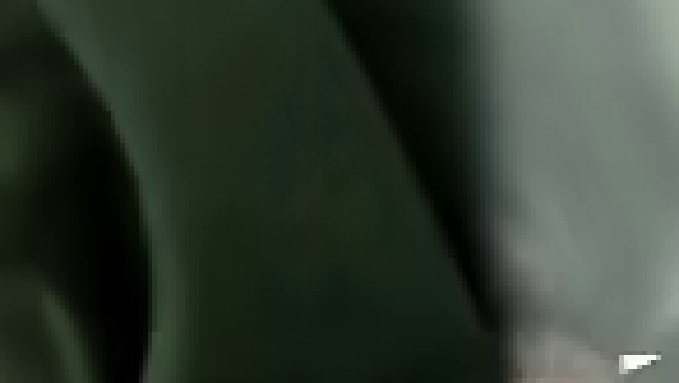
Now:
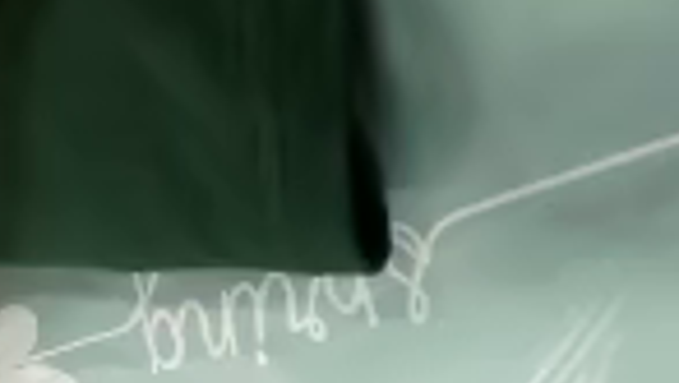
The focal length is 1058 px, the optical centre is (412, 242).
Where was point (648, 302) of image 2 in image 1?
out of view
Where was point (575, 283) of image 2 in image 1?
out of view
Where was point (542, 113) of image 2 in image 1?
out of view
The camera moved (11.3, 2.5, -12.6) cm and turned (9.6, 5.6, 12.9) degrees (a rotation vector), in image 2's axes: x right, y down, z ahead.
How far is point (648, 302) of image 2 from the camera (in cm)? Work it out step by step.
Same point in image 1: out of view, so can't triangulate
Estimated depth ≈ 19.7 cm
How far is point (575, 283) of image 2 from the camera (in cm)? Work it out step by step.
Same point in image 1: out of view, so can't triangulate
Estimated depth ≈ 20.2 cm
